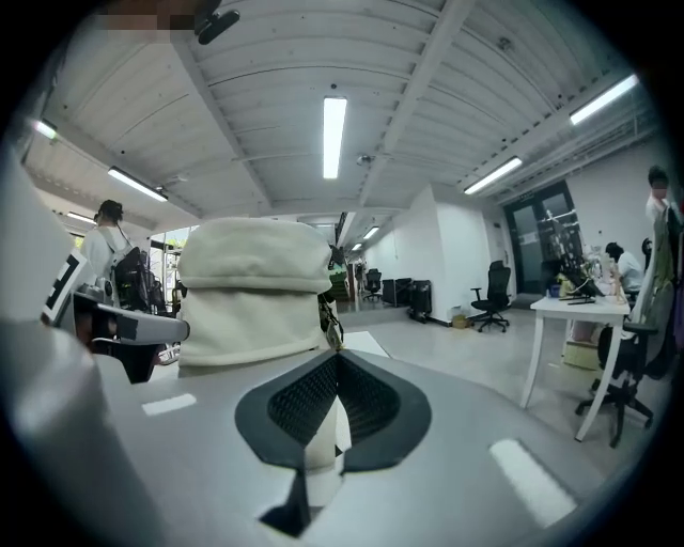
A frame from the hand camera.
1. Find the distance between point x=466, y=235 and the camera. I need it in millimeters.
Approximately 2697 mm.
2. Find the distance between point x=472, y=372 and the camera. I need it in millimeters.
Approximately 1135 mm.
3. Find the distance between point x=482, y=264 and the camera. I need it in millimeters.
Approximately 2676 mm.
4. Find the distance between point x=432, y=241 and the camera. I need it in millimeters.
Approximately 2862 mm.
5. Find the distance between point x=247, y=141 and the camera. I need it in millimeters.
Approximately 1573 mm.
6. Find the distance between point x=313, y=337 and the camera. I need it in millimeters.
Approximately 248 mm.
